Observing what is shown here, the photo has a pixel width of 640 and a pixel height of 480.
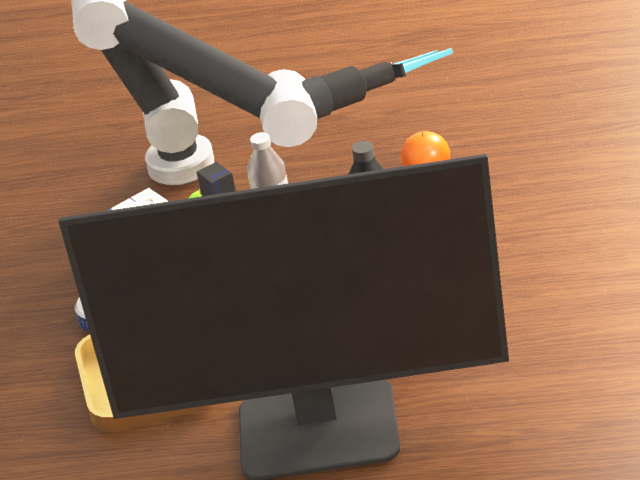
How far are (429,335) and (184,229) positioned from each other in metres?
0.372

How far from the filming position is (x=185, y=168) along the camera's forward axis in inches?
121.05

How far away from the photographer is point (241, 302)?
2.404m

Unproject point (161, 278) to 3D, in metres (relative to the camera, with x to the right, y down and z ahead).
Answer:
(-0.206, 0.050, 2.373)

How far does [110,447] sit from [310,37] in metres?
1.121

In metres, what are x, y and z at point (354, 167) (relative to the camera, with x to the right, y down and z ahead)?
(0.048, -0.101, 2.554)

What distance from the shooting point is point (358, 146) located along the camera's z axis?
254.5 cm

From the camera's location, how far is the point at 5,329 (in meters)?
2.839

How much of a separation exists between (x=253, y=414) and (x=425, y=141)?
0.618m

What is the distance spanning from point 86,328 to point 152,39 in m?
0.478

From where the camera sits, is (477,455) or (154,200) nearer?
(477,455)

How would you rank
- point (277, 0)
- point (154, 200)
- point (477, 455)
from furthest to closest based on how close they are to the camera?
point (277, 0)
point (154, 200)
point (477, 455)

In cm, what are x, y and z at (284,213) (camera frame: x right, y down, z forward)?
(-4.5, -3.4, 232.4)

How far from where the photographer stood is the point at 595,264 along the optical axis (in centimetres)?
276.1

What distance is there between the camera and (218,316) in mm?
2415

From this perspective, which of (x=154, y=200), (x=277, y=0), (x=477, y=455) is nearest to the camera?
(x=477, y=455)

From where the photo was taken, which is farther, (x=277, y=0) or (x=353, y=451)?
(x=277, y=0)

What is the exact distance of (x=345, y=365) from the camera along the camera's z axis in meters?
2.477

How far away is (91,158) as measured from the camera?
320.2 centimetres

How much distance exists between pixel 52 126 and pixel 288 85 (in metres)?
0.596

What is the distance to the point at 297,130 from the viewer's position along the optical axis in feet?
9.517

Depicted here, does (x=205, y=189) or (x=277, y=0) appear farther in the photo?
(x=277, y=0)

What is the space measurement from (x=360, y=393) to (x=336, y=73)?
61.8 centimetres
